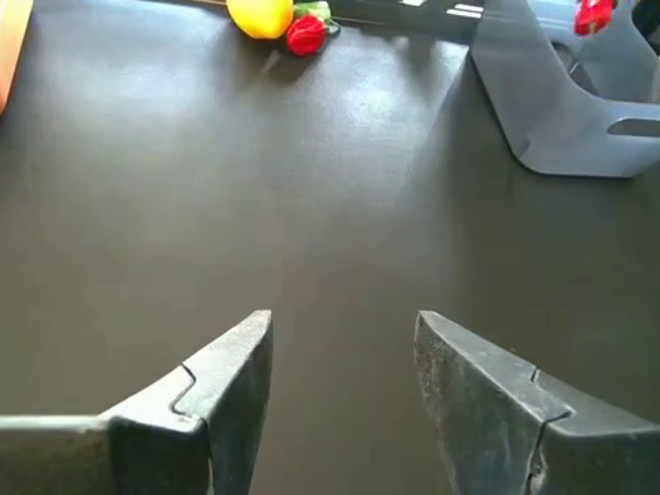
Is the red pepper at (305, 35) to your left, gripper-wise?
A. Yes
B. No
A. Yes
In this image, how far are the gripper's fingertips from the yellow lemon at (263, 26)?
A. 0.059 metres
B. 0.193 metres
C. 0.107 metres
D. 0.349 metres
D. 0.349 metres
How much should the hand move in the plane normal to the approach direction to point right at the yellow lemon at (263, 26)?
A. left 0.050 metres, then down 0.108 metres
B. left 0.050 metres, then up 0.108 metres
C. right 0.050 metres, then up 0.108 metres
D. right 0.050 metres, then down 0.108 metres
B. left 0.050 metres, then up 0.108 metres
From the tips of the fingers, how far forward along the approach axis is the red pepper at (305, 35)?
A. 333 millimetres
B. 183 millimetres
A. 333 millimetres
